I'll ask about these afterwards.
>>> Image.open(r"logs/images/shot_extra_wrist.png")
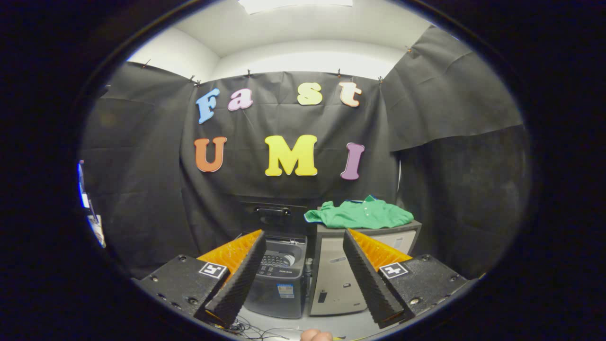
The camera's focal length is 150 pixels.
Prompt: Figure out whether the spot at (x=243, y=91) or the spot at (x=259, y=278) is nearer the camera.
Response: The spot at (x=259, y=278).

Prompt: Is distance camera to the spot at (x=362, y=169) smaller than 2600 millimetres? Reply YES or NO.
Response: YES.

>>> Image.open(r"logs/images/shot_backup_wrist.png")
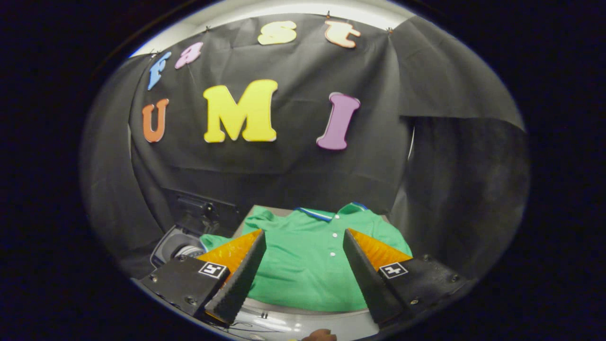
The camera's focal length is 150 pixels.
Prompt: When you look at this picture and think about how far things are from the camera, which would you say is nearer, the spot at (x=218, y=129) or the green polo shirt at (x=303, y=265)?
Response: The green polo shirt at (x=303, y=265).

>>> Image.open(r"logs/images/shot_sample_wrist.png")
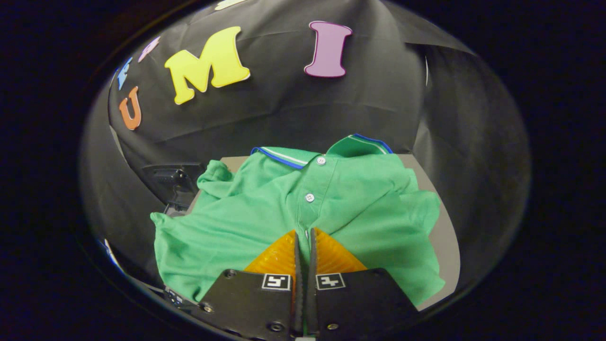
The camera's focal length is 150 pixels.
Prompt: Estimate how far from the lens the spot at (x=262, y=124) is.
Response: Roughly 561 millimetres.

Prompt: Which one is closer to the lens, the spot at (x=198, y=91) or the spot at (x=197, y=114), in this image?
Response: The spot at (x=198, y=91).

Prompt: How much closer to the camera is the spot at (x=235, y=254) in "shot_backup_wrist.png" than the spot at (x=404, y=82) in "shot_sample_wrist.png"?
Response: 276 millimetres.

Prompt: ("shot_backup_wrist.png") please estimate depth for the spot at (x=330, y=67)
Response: Roughly 511 millimetres.

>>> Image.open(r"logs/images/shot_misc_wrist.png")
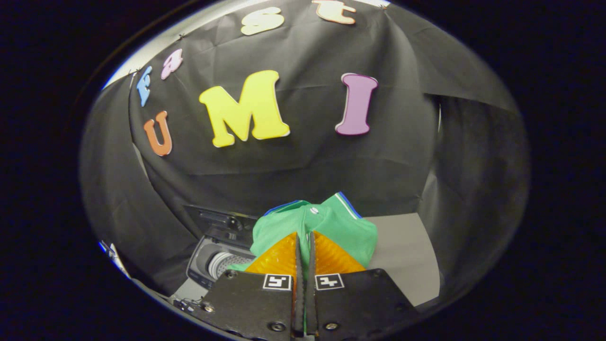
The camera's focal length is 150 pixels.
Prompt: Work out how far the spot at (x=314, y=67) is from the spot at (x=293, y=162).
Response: Roughly 454 millimetres.

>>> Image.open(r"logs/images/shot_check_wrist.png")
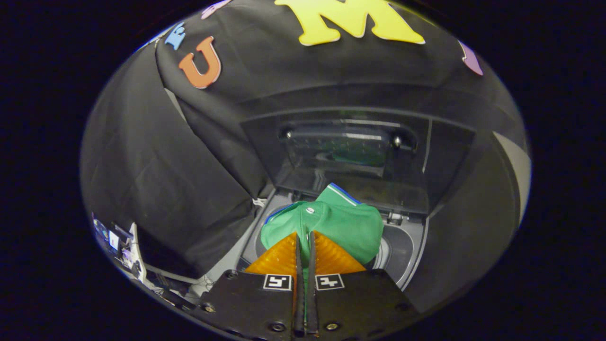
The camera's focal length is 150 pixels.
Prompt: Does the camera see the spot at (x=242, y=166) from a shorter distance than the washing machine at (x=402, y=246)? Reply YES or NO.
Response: NO.

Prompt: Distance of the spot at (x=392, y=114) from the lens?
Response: Roughly 151 millimetres.

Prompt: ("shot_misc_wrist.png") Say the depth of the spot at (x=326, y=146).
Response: Roughly 599 millimetres.

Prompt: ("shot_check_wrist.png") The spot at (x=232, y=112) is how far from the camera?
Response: Roughly 603 millimetres.

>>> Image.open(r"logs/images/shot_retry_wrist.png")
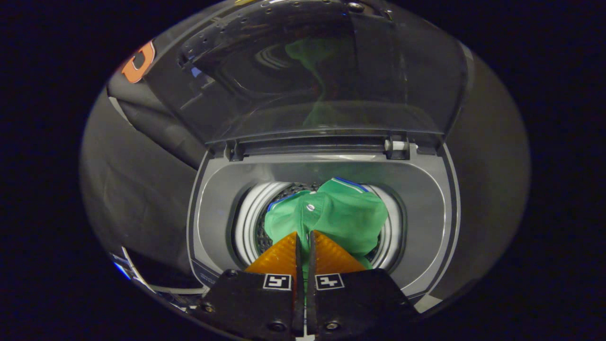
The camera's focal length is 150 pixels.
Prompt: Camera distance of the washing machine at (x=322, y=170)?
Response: Roughly 200 millimetres.

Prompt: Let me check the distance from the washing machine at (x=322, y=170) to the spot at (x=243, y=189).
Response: Roughly 166 millimetres.

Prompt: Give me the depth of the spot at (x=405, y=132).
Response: Roughly 137 millimetres.

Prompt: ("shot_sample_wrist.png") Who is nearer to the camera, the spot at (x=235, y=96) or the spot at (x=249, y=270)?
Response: The spot at (x=249, y=270).

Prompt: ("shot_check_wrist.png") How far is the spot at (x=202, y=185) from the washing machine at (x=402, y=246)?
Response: Roughly 1078 millimetres.

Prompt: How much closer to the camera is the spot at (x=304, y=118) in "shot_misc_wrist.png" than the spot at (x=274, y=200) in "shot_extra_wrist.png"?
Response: 535 millimetres.

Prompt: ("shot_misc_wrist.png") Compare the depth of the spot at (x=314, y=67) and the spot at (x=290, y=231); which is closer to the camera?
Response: The spot at (x=290, y=231).

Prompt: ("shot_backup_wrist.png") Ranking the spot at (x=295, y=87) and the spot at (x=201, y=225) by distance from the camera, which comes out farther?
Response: The spot at (x=295, y=87).

